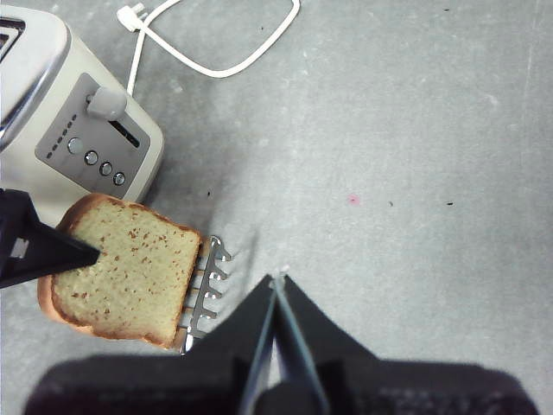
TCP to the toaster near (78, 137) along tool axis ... 0.210 meters.
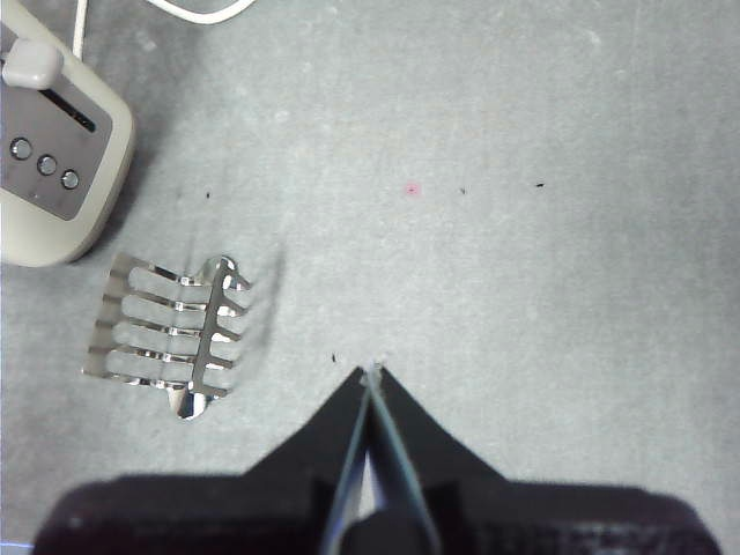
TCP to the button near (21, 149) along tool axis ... 0.201 meters.
